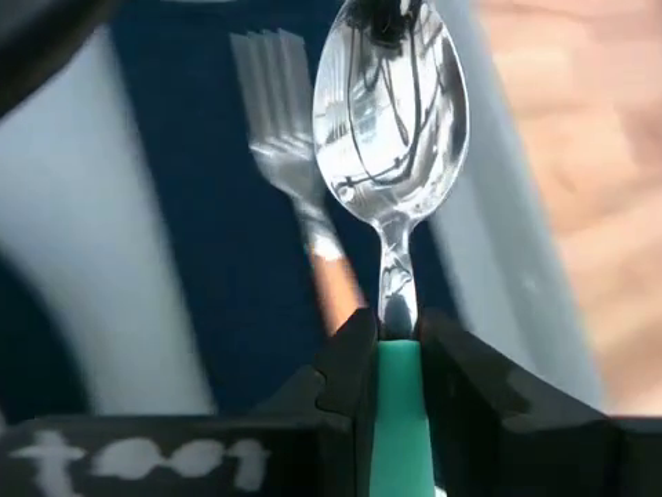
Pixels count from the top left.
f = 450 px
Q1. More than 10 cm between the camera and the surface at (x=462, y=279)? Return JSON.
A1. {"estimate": true}

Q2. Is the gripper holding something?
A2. Yes, it is.

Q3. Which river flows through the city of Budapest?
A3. The Danube flows through Budapest.

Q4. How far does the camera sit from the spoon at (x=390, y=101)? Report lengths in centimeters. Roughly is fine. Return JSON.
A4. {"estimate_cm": 11}

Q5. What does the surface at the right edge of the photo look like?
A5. It is a light brown surface that looks like wood.

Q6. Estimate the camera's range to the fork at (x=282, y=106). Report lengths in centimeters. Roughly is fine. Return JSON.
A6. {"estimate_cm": 20}

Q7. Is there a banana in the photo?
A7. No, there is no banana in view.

